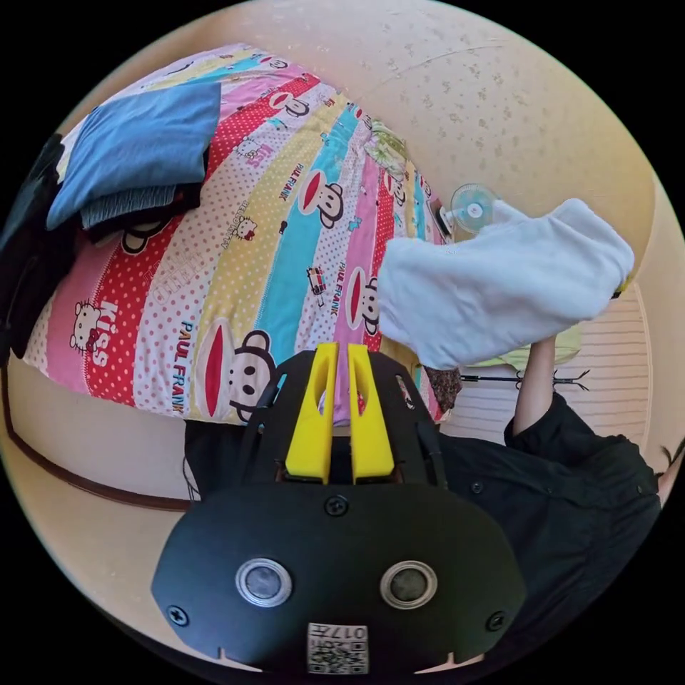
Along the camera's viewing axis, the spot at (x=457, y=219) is 1201 millimeters out.
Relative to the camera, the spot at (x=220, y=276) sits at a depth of 371 millimeters.
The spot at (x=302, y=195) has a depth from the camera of 502 millimeters.
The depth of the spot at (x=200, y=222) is 322 millimeters.
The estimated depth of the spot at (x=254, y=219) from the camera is 412 millimeters.
